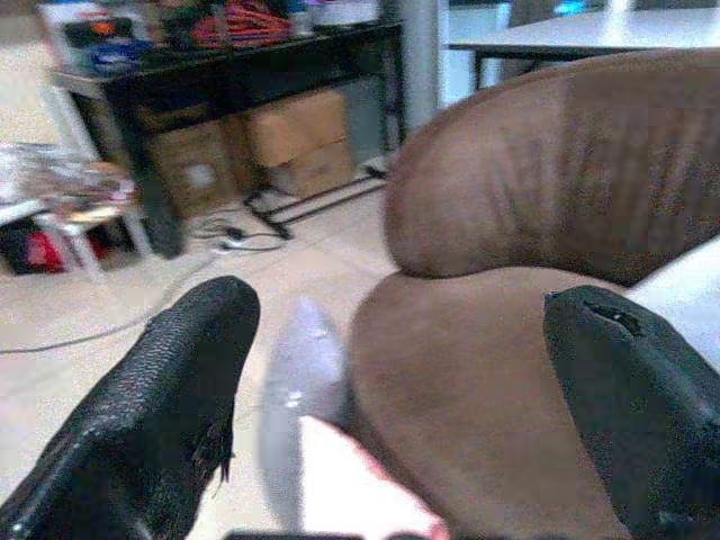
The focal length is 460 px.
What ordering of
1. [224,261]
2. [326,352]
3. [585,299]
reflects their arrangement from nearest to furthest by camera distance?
[585,299] < [326,352] < [224,261]

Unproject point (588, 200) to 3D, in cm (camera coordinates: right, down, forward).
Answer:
(38.6, -11.8, 79.7)

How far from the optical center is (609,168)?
772 mm

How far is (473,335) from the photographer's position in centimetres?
69.2

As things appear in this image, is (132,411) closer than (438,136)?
Yes

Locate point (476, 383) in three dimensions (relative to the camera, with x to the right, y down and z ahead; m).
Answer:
(0.148, 0.153, 0.615)

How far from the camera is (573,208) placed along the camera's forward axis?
0.81m

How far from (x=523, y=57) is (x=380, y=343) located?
752 millimetres

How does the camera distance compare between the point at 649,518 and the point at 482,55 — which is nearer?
the point at 649,518

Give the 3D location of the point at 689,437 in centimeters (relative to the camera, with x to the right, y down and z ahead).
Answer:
(4.4, 2.3, 6.3)

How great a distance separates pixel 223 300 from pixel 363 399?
0.61m

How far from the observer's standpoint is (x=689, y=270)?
0.50m

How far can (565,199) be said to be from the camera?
2.684 feet

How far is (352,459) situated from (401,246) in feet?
1.27

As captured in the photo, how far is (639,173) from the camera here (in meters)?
0.74

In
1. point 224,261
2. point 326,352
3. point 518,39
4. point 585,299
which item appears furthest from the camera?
point 224,261

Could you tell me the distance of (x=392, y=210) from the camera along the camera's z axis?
844 mm

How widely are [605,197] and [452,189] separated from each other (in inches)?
10.07

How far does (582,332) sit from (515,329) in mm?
650

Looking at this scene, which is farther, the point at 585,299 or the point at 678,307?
the point at 678,307

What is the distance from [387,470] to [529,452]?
0.19 meters

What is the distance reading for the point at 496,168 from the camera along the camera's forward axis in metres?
0.83

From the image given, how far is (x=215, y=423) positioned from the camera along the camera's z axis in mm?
78
